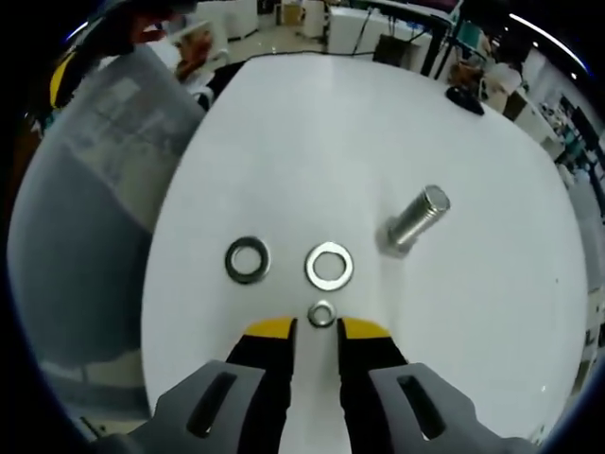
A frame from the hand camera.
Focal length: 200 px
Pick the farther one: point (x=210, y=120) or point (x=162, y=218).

point (x=210, y=120)

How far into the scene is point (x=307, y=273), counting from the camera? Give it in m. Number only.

0.138

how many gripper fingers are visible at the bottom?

Two

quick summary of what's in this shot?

A two-finger gripper with yellow tips is over a white table holding a bolt and a few metal rings, with a cluttered room behind.

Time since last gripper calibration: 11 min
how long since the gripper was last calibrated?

It was last calibrated 11 minutes ago.

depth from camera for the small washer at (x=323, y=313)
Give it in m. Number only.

0.129

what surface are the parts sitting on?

A white tabletop

